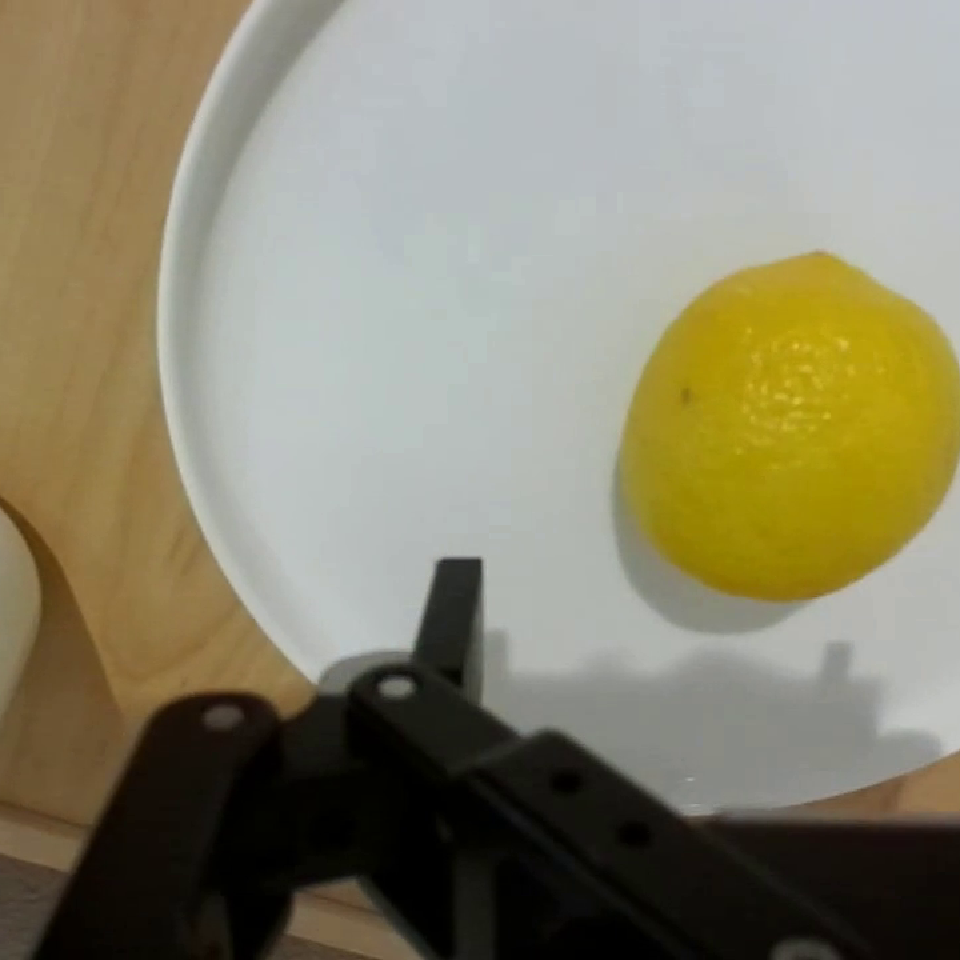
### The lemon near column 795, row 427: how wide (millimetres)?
65 mm

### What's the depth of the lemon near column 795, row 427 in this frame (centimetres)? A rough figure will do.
18 cm

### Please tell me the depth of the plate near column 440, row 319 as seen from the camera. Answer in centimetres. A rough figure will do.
22 cm

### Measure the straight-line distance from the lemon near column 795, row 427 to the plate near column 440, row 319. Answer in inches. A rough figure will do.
3 in

